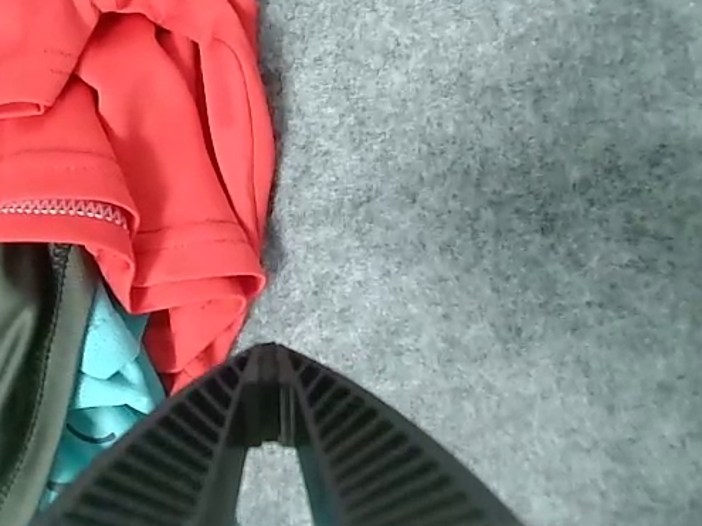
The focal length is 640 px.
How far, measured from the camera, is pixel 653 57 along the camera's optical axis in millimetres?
202

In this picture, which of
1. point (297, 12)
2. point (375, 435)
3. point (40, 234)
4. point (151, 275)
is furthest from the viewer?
point (297, 12)

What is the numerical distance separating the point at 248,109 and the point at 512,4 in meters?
0.09

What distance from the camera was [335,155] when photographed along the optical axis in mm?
218

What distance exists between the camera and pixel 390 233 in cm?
21.5

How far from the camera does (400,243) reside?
0.21m

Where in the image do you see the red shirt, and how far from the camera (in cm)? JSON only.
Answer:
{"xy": [34, 54], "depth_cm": 19.3}

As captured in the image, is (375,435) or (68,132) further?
(68,132)

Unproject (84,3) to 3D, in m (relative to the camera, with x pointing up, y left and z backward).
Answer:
(0.082, 0.085, -0.198)

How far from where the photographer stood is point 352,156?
0.22 m

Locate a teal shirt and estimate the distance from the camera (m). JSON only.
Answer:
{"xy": [111, 350], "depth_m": 0.196}

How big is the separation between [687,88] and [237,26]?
140mm

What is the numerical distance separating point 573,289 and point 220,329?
114mm

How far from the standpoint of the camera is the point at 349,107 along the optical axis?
8.56 inches

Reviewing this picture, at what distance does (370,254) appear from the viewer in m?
0.22

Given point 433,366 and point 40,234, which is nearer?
point 40,234

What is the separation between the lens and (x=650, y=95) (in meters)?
0.20

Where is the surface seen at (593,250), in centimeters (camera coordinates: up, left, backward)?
(0.4, -7.6, -20.5)

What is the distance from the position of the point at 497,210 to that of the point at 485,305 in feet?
0.10
